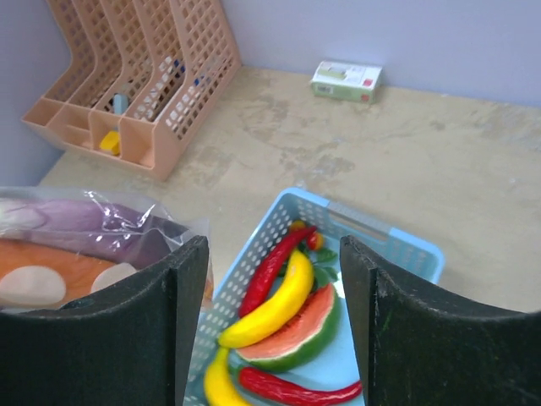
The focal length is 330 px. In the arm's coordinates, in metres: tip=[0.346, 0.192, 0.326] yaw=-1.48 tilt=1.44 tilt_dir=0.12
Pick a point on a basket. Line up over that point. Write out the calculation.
Basket: at (333, 370)
Going straight down, the gripper lands at: (342, 346)
Gap right in the picture: about -0.013 m
Gap up in the picture: about -0.026 m
Picture right, in the arm's axes = (cos(yaw), sin(yaw)) = (cos(-1.48), sin(-1.48)) = (0.091, -0.996)
Picture up, in the arm's axes = (-sin(yaw), cos(yaw)) = (0.996, 0.091)
Move = gap right * picture right + gap up * picture up = -0.013 * (0.091, -0.996) + (-0.026) * (0.996, 0.091) = (-0.027, 0.011) m
Target = tip + move = (0.346, 0.192) + (-0.027, 0.011) = (0.319, 0.203) m
Length of the move = sqrt((-0.027)^2 + 0.011^2) = 0.029 m
Lined up before moving (within 0.02 m)? 0.029 >= 0.02, so no
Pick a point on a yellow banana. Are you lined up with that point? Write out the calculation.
Yellow banana: at (267, 319)
Going straight down, the gripper lands at: (342, 346)
Gap right in the picture: about -0.083 m
Gap up in the picture: about 0.029 m
Picture right, in the arm's axes = (cos(yaw), sin(yaw)) = (cos(-1.48), sin(-1.48)) = (0.091, -0.996)
Picture up, in the arm's axes = (-sin(yaw), cos(yaw)) = (0.996, 0.091)
Move = gap right * picture right + gap up * picture up = -0.083 * (0.091, -0.996) + 0.029 * (0.996, 0.091) = (0.021, 0.085) m
Target = tip + move = (0.346, 0.192) + (0.021, 0.085) = (0.367, 0.277) m
Length of the move = sqrt(0.021^2 + 0.085^2) = 0.088 m
Lined up (within 0.02 m)? 0.088 >= 0.02, so no
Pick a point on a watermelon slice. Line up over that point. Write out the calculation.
Watermelon slice: at (299, 342)
Going straight down, the gripper lands at: (342, 346)
Gap right in the picture: about -0.045 m
Gap up in the picture: about 0.001 m
Picture right, in the arm's axes = (cos(yaw), sin(yaw)) = (cos(-1.48), sin(-1.48)) = (0.091, -0.996)
Picture up, in the arm's axes = (-sin(yaw), cos(yaw)) = (0.996, 0.091)
Move = gap right * picture right + gap up * picture up = -0.045 * (0.091, -0.996) + 0.001 * (0.996, 0.091) = (-0.003, 0.045) m
Target = tip + move = (0.346, 0.192) + (-0.003, 0.045) = (0.343, 0.237) m
Length of the move = sqrt((-0.003)^2 + 0.045^2) = 0.045 m
Lined up before moving (within 0.02 m)? 0.045 >= 0.02, so no
